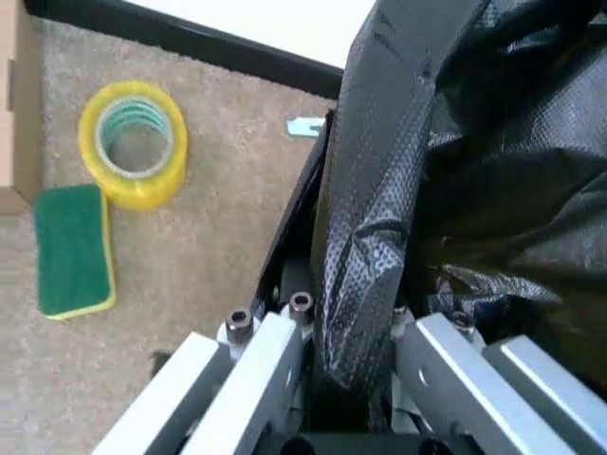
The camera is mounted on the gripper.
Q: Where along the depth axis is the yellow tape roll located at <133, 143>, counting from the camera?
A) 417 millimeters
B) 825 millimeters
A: A)
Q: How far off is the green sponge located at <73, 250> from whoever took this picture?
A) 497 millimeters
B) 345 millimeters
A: B)
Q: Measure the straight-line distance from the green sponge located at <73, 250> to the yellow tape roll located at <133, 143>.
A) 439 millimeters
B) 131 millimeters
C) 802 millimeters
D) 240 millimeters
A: B)
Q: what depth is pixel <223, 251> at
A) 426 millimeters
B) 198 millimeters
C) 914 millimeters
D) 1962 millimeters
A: A)
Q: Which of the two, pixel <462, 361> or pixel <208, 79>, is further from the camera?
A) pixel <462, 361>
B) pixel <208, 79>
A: B)
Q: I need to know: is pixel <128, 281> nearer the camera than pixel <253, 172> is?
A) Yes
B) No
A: A)
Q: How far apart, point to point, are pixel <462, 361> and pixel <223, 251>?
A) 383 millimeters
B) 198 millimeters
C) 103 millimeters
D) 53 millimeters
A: A)
